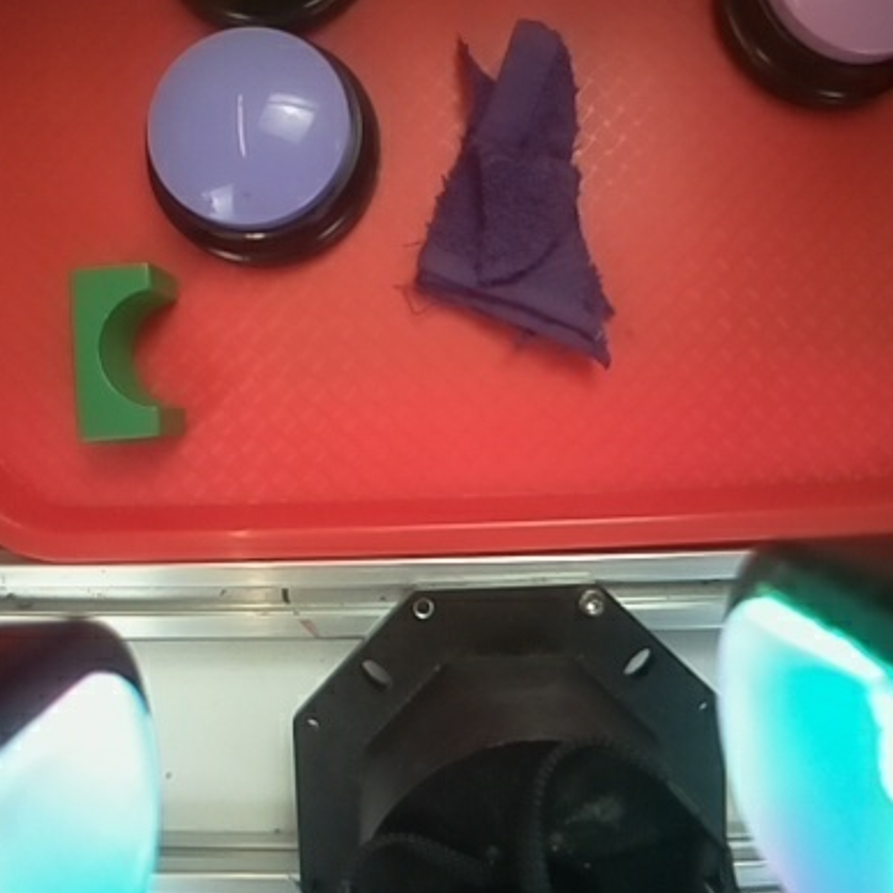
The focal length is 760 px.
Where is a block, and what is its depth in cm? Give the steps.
Location: (123, 351)
Endpoints: (121, 267), (130, 440)
Apparent size = √((130 − 121)² + (440 − 267)²) = 173 px
Physical size ≈ 5.8 cm
Depth = focal length × physical size ÷ apparent size = 760 × 5.8 ÷ 173 = 25.5 cm
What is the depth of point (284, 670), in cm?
28.0
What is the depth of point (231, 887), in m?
0.27
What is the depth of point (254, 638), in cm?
27.9
